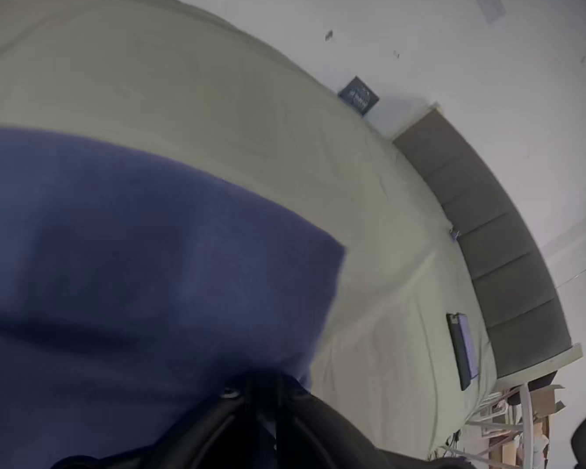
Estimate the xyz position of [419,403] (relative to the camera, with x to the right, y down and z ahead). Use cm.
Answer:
(16.4, 20.0, 23.4)

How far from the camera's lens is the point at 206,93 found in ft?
0.772

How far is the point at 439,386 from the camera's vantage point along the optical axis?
290 millimetres

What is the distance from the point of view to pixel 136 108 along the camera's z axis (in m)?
0.159

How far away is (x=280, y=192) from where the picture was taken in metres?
0.227

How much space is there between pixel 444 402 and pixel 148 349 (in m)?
0.417

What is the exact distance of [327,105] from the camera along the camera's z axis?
573 mm

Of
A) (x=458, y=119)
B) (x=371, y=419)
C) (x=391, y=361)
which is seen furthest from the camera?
(x=458, y=119)

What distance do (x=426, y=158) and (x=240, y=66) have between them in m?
0.918

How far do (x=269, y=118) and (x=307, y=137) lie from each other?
7.1 cm

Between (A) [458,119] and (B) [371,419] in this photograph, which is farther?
(A) [458,119]

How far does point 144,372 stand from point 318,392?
115mm

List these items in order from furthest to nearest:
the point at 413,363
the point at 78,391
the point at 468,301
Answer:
the point at 468,301 > the point at 413,363 > the point at 78,391

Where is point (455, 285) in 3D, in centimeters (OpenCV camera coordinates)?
(45.2, 12.3, 58.8)

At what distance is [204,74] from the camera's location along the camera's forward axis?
0.844 feet

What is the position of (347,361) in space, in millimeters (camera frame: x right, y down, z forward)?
(47, 103, 184)

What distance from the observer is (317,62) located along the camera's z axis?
0.912 meters

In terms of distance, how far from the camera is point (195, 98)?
217mm

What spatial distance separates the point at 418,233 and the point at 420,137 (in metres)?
0.758

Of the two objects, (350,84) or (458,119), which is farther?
(458,119)

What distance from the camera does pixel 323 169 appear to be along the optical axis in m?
0.324

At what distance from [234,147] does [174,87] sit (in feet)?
0.309
